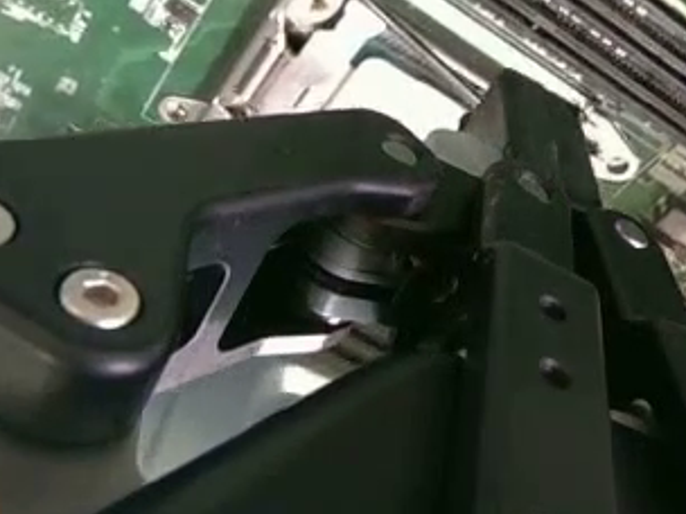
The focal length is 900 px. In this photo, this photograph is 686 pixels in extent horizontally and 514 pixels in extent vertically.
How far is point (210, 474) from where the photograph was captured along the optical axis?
69mm

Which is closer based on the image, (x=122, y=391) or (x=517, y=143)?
(x=122, y=391)

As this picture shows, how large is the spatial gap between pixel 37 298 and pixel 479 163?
0.07 metres

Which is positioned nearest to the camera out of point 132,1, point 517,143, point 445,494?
point 445,494

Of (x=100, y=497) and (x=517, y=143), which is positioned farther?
(x=517, y=143)

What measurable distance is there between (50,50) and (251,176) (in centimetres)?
14.9

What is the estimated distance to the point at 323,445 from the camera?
75 millimetres

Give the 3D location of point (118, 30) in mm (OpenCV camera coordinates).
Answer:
(-53, -54, 216)

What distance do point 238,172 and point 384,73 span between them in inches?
4.40

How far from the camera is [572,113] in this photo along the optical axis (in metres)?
0.15

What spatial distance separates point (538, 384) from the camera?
80 mm

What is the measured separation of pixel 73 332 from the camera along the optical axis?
0.232ft

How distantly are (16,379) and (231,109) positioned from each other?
154mm

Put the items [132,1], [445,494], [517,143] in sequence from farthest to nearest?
[132,1]
[517,143]
[445,494]

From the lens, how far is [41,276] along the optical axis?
0.07m

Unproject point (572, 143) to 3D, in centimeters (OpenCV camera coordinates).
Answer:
(3.9, -1.9, 14.6)

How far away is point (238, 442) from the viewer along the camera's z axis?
74mm

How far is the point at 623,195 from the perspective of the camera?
220 millimetres

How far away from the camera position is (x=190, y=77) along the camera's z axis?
0.728 ft

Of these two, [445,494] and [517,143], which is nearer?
[445,494]

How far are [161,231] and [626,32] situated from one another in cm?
13.6

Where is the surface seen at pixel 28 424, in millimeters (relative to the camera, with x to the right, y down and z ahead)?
(-24, 13, 73)

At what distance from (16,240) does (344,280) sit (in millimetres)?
43
